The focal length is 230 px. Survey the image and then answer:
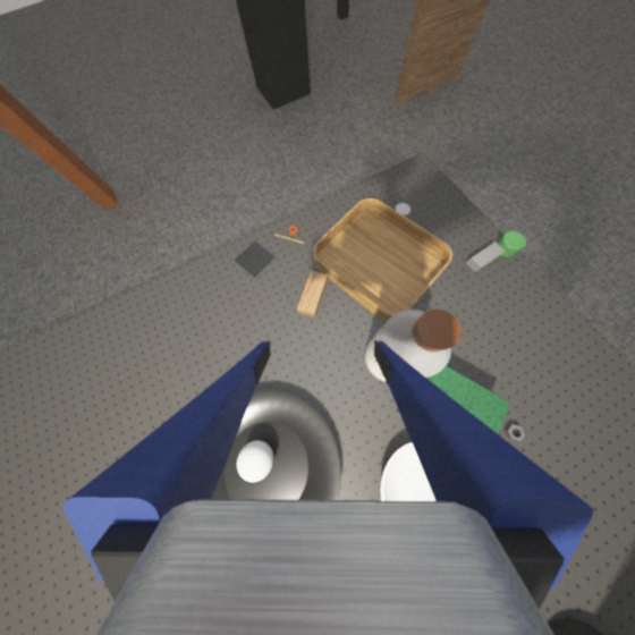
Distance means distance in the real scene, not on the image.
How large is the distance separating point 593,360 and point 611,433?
8.7cm

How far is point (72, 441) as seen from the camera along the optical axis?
303 mm

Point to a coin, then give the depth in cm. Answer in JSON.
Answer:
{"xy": [403, 209], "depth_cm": 38.6}

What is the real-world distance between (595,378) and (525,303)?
0.390 ft

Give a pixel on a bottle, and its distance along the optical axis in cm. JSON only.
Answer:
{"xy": [426, 336], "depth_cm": 16.3}

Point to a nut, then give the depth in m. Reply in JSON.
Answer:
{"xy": [518, 432], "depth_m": 0.276}

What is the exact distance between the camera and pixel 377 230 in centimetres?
37.4

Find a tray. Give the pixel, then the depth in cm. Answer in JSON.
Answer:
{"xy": [381, 257], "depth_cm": 35.9}

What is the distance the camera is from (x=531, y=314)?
1.059ft

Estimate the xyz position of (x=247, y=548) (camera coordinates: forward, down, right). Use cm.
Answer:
(3.5, 3.5, -1.0)

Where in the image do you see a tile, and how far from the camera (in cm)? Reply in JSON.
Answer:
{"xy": [254, 259], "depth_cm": 37.1}

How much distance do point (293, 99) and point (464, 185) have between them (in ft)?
4.346

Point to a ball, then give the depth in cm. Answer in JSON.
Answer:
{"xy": [255, 460], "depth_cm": 24.7}

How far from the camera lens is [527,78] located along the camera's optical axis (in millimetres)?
1597

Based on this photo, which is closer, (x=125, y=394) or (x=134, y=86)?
(x=125, y=394)

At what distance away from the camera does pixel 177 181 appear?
4.839 feet

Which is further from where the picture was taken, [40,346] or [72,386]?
[40,346]

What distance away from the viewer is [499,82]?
1.601 metres

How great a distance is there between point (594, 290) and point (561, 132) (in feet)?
3.566

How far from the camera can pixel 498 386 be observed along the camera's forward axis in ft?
0.974

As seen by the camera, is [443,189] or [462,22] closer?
[443,189]

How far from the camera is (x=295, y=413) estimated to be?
289 mm

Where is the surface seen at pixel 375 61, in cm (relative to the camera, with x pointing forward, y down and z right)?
(174.2, -193.3, 44.1)
